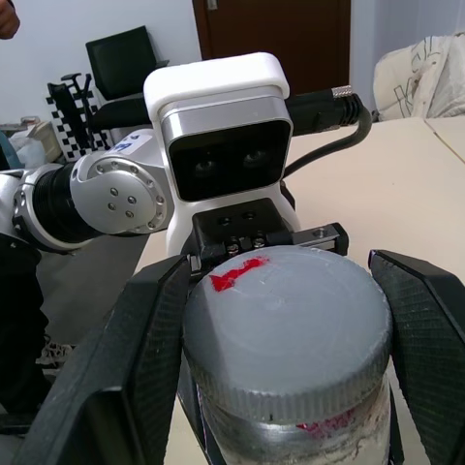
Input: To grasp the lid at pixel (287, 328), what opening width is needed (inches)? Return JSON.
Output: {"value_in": 1.8}
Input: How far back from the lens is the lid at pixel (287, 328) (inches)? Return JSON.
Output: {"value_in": 3.2}
